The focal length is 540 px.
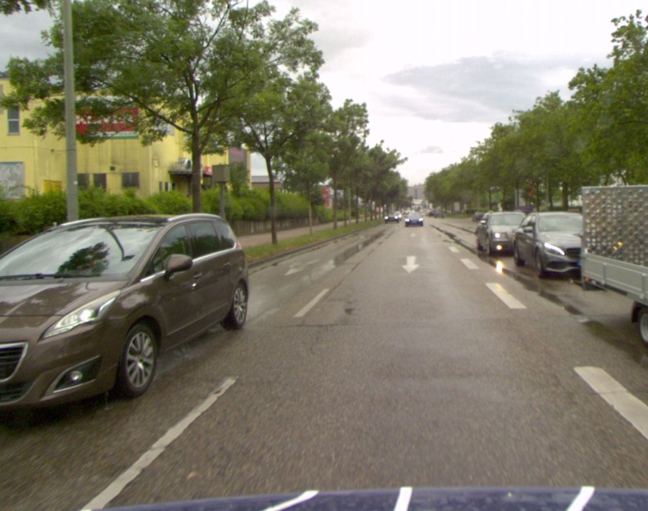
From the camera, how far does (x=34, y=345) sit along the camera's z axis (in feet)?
14.4

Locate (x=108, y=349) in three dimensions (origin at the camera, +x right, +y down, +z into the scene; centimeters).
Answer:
(-168, 74, 473)

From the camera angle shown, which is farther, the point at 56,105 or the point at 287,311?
the point at 56,105

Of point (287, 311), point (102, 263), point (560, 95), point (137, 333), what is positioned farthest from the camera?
point (560, 95)

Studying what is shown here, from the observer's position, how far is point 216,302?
6816 millimetres

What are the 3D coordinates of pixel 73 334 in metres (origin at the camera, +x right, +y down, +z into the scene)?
(-1.89, 0.60, 4.59)

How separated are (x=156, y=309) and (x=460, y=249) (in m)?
18.8

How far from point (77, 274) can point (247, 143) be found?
16154 mm

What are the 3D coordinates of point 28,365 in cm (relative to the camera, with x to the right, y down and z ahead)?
(-207, 77, 433)

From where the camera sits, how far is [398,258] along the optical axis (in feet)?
60.7

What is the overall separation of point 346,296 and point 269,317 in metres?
2.03

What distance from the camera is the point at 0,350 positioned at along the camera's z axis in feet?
14.5

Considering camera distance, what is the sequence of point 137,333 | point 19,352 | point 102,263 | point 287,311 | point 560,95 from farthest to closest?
point 560,95 → point 287,311 → point 102,263 → point 137,333 → point 19,352

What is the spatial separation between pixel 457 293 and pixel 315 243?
17.8 meters

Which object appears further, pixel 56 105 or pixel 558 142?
pixel 558 142

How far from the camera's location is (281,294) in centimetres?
1165

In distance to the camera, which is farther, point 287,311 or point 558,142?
point 558,142

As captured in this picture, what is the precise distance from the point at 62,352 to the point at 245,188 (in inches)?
1519

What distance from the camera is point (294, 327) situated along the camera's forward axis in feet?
26.8

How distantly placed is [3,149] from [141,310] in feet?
148

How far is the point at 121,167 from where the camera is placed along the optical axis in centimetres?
4694

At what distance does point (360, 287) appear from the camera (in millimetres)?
12063

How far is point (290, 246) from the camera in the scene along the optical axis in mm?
24217
